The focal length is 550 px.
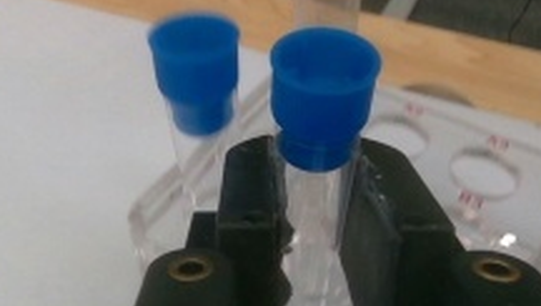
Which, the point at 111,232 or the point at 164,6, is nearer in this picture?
the point at 111,232

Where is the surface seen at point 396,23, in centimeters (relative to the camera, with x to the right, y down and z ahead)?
(8.2, -8.4, 35.7)

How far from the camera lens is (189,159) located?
3.72 inches

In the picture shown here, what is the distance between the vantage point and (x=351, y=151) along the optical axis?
7.6 centimetres

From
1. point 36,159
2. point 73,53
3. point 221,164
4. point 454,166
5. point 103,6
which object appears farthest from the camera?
point 103,6

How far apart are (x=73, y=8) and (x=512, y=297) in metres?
0.320

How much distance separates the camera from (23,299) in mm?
187

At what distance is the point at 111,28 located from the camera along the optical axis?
0.312 m

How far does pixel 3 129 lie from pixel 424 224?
0.755 feet

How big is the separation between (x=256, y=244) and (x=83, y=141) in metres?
0.191

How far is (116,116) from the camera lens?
0.844 ft

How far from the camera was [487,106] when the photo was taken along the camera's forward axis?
299 millimetres

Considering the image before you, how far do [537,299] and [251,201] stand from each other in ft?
0.125

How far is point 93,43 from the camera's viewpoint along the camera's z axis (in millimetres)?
300

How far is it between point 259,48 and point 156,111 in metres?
0.099

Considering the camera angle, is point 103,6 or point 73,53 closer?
point 73,53

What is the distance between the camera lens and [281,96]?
0.068 meters

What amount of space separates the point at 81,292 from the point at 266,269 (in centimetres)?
13.7

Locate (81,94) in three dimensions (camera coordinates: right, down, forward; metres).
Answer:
(-0.094, -0.029, 0.269)

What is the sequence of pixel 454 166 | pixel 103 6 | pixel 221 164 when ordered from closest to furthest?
pixel 221 164
pixel 454 166
pixel 103 6

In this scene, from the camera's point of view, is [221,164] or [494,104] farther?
[494,104]

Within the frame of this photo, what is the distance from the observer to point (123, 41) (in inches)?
11.95

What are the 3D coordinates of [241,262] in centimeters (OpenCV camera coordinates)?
(-0.4, 1.5, 7.4)
